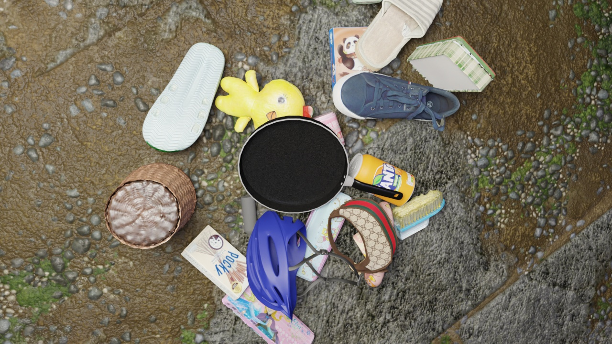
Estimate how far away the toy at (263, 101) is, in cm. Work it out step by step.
Opposite edges: (216, 107), (299, 89)
Physical size across the line of sight: about 17.5 cm
Size in the image = sqrt((299 - 216)^2 + (107 - 89)^2) = 85 px
Focal length: about 440 px
Distance from the camera = focal length * physical size / size in the image = 440 * 17.5 / 85 = 90.6 cm
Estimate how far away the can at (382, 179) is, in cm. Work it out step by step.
Opposite edges: (349, 164), (412, 193)
Physical size across the line of sight: about 15.6 cm
Size in the image = sqrt((412 - 349)^2 + (193 - 164)^2) = 69 px
Distance from the camera = focal length * physical size / size in the image = 440 * 15.6 / 69 = 99.5 cm
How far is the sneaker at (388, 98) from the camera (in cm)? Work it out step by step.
Opposite edges: (332, 90), (458, 109)
Physical size across the line of sight: about 26.9 cm
Size in the image = sqrt((458 - 332)^2 + (109 - 90)^2) = 127 px
Distance from the camera = focal length * physical size / size in the image = 440 * 26.9 / 127 = 93.2 cm
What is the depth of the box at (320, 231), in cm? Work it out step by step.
Opposite edges: (340, 192), (310, 281)
Physical size across the line of sight: about 21.3 cm
Size in the image = sqrt((340 - 310)^2 + (281 - 192)^2) = 94 px
Distance from the camera = focal length * physical size / size in the image = 440 * 21.3 / 94 = 99.7 cm
